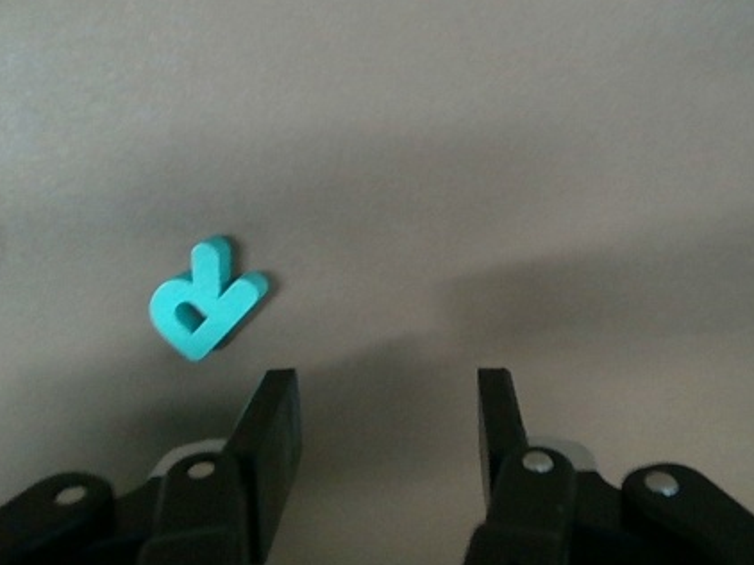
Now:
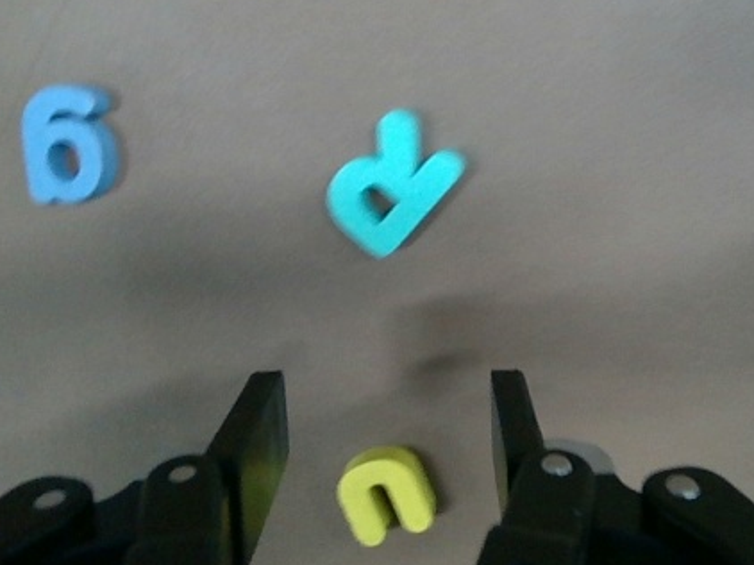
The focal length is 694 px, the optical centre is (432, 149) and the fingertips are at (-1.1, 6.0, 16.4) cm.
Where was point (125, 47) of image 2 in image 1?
out of view
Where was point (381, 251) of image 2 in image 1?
[195, 356]
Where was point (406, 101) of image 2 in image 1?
[222, 226]
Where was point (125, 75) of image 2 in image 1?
out of view
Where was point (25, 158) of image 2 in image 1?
out of view
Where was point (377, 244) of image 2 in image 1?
[191, 350]
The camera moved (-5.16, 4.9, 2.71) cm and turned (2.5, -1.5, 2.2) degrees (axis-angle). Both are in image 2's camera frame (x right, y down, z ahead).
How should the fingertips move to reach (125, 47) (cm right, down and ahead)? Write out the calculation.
In image 1: out of view, so can't triangulate
Estimated depth: about 19.6 cm
Right of the camera = (x - centre x) * depth / focal length = (125 - 432) * 19.6 / 694 = -8.7 cm
Down from the camera = (y - centre y) * depth / focal length = (47 - 149) * 19.6 / 694 = -2.9 cm
From the fingertips = (right, down, depth) - fingertips = (-8.7, -2.9, 19.6) - (-1.1, 6.0, 16.4) = (-7.6, -8.9, 3.2) cm
Between the fingers? no
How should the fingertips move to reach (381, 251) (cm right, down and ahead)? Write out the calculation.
In image 1: (195, 356)
Lens distortion: small
With the camera's turn undone = (195, 356) rotated by (-2.5, 1.5, -2.2) degrees = (221, 396)
Parallax in x = 221 - 381 = -160 px
Pixels from centre = 221 - 432 = -211 px
Depth = (focal length * move right - pixels from centre * move ahead) / parallax = (694 * (-5.16) - (-211) * 2.71) / (-160) = (-3581.04 - (-571.81)) / (-160) = -3009.23 / (-160) = 18.8 cm
Right of the camera = (x - centre x) * depth / focal length = (381 - 432) * 18.8 / 694 = -1.4 cm
Down from the camera = (y - centre y) * depth / focal length = (251 - 149) * 18.8 / 694 = 2.8 cm
From the fingertips = (right, down, depth) - fingertips = (-1.4, 2.8, 18.8) - (-1.1, 6.0, 16.4) = (-0.3, -3.2, 2.4) cm
Between the fingers? no
